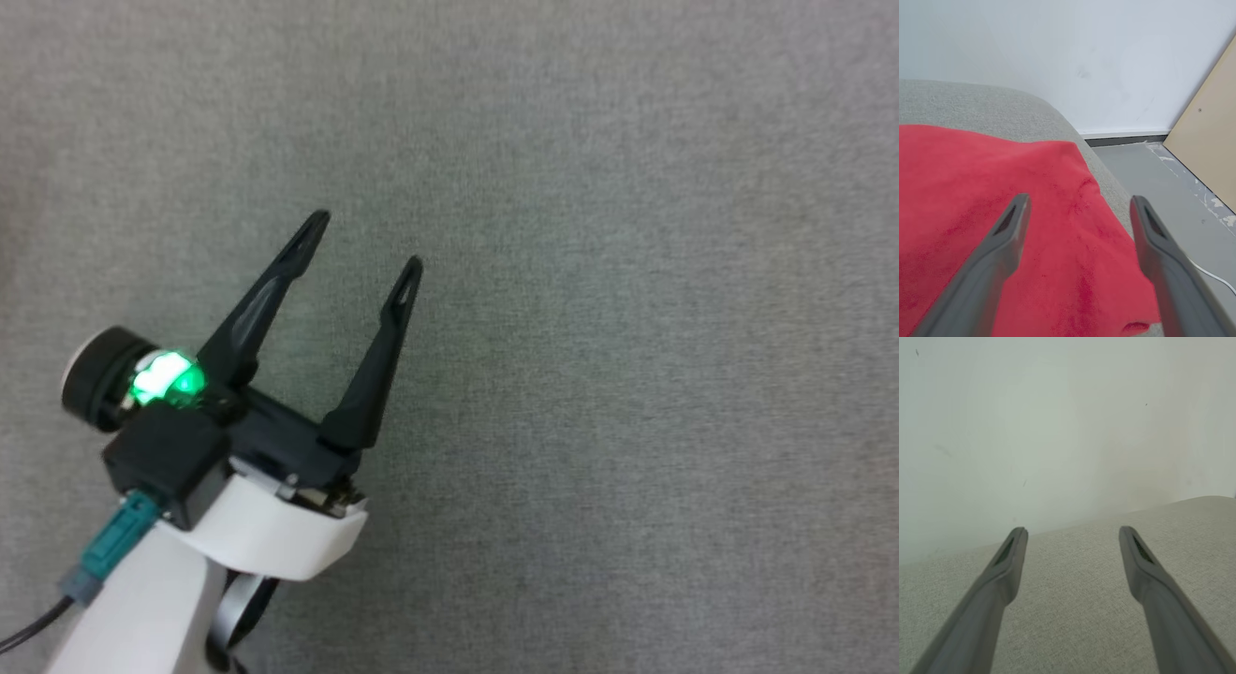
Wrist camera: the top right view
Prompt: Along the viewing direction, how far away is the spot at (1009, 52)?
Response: 0.551 m

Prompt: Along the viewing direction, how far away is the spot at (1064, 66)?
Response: 0.637 m

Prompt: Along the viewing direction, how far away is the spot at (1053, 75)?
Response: 0.643 m

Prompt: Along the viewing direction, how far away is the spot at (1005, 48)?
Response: 0.540 m

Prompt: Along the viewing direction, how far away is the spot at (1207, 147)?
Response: 0.868 m

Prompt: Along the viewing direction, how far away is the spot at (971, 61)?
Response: 0.524 m

